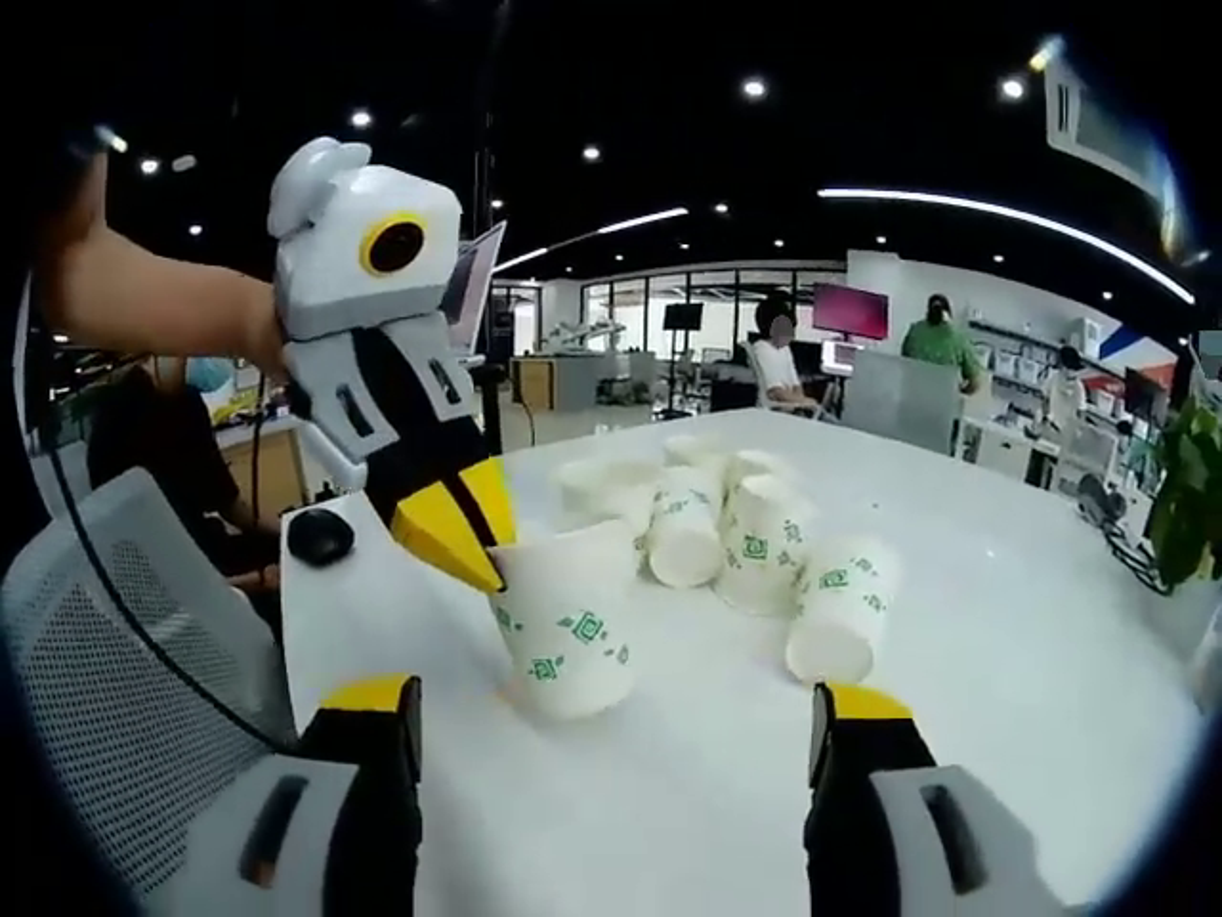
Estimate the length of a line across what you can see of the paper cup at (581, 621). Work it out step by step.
True size ≈ 5.2 cm
Edge pixels: (504, 638), (626, 612)
Size in the image = √((626 - 504)² + (638 - 612)²) = 125 px
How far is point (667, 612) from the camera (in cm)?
27.0
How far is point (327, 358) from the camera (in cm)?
12.6
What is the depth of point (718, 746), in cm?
16.5
